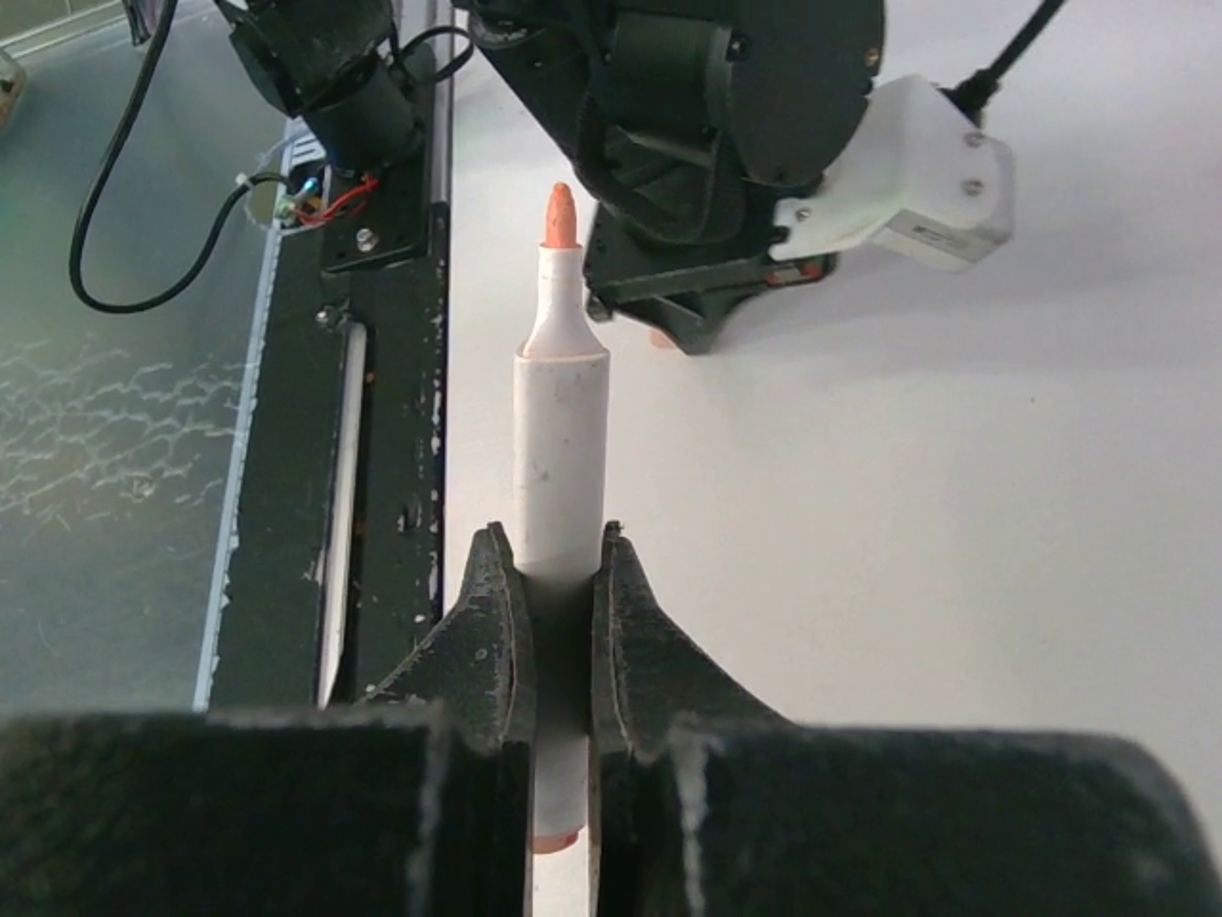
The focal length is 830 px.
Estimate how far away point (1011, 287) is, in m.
0.383
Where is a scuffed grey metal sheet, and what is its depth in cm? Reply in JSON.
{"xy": [20, 511], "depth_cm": 50.0}
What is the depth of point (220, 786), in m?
0.033
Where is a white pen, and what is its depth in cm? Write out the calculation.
Pixel: (560, 363)
Endpoints: (516, 518), (602, 519)
Size in pixels = √((602 − 516)² + (519 − 518)²) = 86 px
Real size ≈ 1.2 cm
Depth = focal length × real size / size in pixels = 830 × 1.2 / 86 = 11.6 cm
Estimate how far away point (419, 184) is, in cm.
52.2
